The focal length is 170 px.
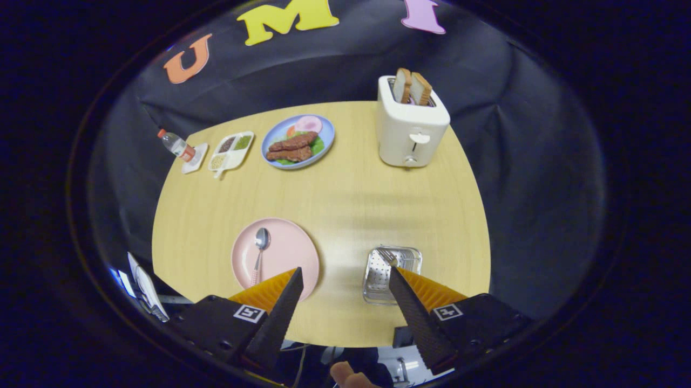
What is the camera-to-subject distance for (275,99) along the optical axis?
0.550m

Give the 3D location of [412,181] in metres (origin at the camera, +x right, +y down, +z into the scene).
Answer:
(0.143, -0.047, 0.384)

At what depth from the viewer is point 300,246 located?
323 mm

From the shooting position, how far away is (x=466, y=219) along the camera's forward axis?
1.100 ft

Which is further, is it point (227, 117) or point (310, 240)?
point (227, 117)

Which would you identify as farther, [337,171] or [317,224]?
[337,171]

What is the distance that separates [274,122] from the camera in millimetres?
503

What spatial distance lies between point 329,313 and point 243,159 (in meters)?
0.510

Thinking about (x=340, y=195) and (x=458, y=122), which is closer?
(x=340, y=195)

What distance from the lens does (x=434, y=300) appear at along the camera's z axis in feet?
0.259

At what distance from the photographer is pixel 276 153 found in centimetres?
40.4

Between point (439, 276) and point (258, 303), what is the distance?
0.337 meters

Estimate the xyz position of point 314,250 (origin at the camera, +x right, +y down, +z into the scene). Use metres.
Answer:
(-0.066, 0.110, 0.308)

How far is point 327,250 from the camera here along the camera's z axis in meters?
0.325

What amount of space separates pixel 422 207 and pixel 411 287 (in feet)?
0.925

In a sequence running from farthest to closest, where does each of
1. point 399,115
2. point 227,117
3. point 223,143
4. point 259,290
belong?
point 227,117 → point 223,143 → point 399,115 → point 259,290

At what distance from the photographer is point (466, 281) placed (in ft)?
0.889

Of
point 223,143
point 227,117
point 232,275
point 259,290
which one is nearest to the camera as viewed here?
point 259,290

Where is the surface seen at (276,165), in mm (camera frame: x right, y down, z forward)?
(-176, -90, 379)

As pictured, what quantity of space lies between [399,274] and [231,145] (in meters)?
0.601

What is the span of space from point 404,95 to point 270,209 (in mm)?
411

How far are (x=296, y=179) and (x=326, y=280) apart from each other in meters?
0.266

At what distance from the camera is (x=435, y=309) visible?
0.212ft
